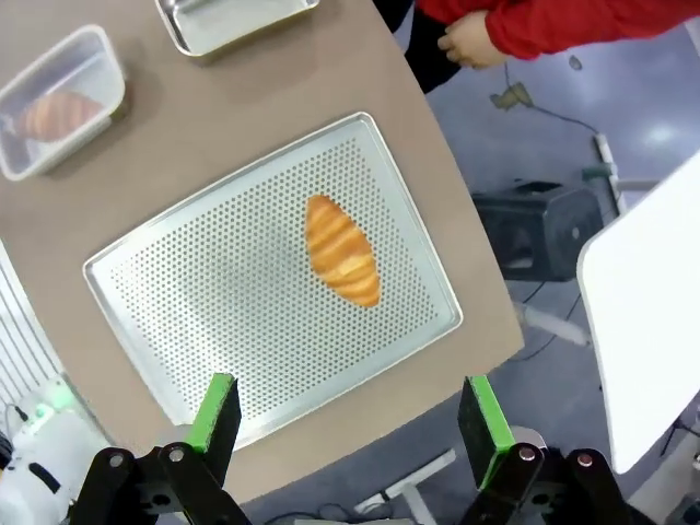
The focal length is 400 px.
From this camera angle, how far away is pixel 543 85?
1489 millimetres

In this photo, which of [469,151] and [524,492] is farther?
[469,151]

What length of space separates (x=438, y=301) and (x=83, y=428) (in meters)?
0.629

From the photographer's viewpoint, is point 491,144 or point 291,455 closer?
point 291,455

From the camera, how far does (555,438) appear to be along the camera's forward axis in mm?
1738

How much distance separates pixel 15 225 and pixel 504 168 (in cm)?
158.2

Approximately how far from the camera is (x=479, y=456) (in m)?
0.103

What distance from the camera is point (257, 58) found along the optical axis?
17.08 inches

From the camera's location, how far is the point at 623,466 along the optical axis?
68.6cm

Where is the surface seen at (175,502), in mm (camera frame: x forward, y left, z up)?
(84, 46, -61)

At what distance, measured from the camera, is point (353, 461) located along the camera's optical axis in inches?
59.59

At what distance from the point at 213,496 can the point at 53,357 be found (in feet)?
2.269

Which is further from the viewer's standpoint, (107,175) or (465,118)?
(465,118)

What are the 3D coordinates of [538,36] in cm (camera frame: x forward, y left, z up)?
(41.0, -24.3, 30.3)

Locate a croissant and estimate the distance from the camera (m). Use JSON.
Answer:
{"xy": [341, 248], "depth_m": 0.436}

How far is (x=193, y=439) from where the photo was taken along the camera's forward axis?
3.85 inches

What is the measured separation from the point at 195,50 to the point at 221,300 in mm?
315

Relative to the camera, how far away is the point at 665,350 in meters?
0.658
